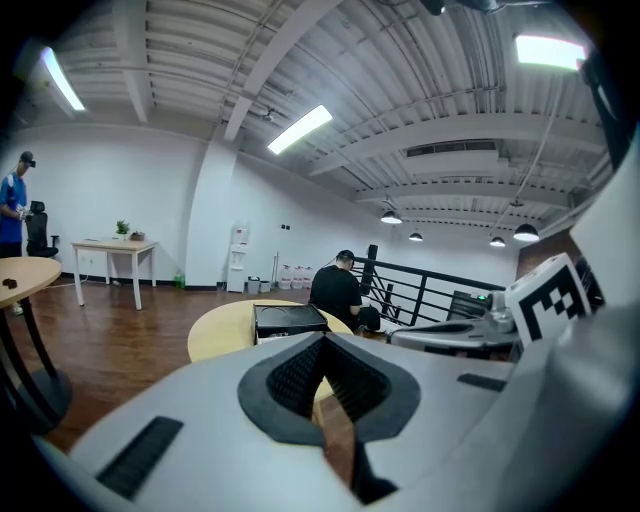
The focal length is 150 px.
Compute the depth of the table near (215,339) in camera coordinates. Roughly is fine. The depth is 0.4 m.
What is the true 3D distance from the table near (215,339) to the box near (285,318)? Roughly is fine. About 0.2 m, straight-line.
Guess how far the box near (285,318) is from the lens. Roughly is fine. Estimated at 0.5 m.
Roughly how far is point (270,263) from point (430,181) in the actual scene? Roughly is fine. 4.0 m or so.
